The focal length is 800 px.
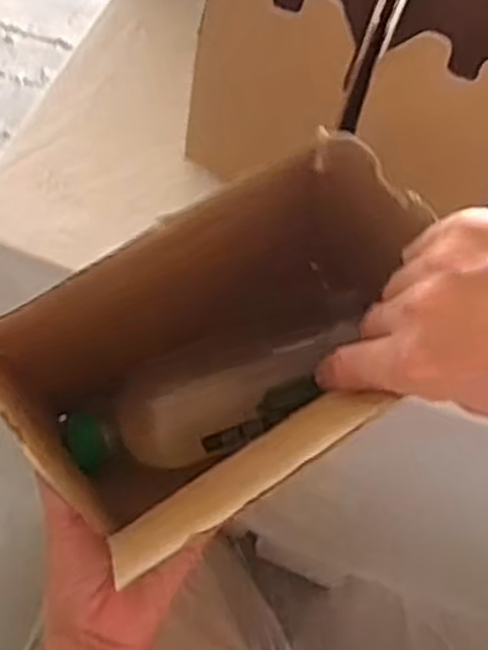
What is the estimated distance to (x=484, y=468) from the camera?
111.6 centimetres

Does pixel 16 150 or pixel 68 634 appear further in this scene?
pixel 16 150

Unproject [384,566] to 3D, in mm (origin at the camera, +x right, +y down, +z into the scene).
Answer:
(187, 315, 1158)

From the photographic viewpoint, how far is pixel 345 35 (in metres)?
0.466

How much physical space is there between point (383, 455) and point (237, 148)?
662mm

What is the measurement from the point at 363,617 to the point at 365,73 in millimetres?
874

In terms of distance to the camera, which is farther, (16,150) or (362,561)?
(362,561)

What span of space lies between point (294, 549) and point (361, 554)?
0.296ft

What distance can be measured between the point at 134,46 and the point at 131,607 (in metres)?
0.434

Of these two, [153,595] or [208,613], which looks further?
[208,613]

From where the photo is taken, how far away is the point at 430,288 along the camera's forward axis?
308mm

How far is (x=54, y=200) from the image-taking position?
1.946ft

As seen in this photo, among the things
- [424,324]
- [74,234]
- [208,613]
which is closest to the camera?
[424,324]

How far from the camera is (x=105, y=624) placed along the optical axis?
1.560 feet

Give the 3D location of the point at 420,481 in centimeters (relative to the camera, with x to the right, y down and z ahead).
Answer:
(23.4, 20.1, 113.5)

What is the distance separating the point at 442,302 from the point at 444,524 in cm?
89.5

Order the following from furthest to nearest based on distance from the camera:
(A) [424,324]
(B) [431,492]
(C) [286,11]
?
(B) [431,492]
(C) [286,11]
(A) [424,324]

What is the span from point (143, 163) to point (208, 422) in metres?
0.209

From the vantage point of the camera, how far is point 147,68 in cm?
64.5

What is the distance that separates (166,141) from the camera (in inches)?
24.31

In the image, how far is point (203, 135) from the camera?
0.580 m

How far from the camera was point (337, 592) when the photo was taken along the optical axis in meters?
1.141

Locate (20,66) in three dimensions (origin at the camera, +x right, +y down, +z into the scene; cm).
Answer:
(-47.9, -55.2, 163.7)
